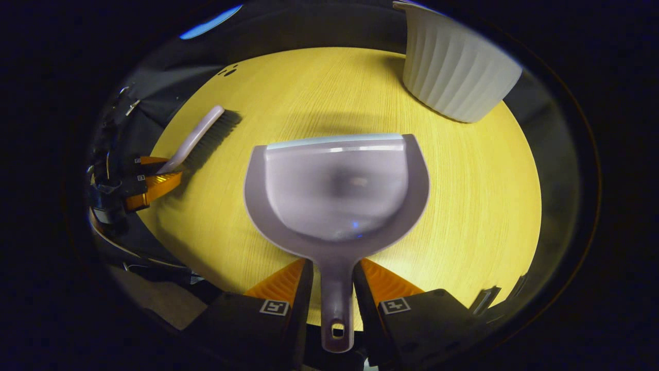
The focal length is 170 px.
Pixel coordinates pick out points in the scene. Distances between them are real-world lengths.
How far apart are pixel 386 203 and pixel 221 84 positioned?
0.619 meters

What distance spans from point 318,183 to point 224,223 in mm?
173

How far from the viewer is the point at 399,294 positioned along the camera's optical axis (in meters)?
0.079

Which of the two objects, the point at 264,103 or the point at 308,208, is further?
the point at 264,103

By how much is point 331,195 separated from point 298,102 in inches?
9.01

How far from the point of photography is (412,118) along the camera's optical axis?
0.244m

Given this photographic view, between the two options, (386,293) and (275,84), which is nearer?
(386,293)

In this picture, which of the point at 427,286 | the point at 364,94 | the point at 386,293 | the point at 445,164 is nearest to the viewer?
the point at 386,293

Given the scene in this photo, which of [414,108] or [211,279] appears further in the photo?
[414,108]

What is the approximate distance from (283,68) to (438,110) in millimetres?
409

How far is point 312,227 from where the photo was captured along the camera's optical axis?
0.636 ft

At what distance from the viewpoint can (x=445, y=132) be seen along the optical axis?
22.9 centimetres

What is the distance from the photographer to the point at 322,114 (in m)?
0.267

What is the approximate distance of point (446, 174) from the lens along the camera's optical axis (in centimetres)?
21.0

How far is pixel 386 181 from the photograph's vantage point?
194 mm

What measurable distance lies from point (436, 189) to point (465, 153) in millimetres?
110

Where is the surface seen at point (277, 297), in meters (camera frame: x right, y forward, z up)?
(-0.034, 0.081, -0.079)

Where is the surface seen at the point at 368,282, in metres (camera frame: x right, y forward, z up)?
(0.027, 0.100, -0.076)

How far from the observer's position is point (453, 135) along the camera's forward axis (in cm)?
22.5

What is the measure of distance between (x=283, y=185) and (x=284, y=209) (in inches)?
1.34

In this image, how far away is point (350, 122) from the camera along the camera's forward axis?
25.6 cm

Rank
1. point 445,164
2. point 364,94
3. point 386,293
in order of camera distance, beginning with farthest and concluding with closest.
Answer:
point 364,94 → point 445,164 → point 386,293

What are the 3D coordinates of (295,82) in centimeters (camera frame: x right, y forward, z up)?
(-8.3, 30.3, 28.5)
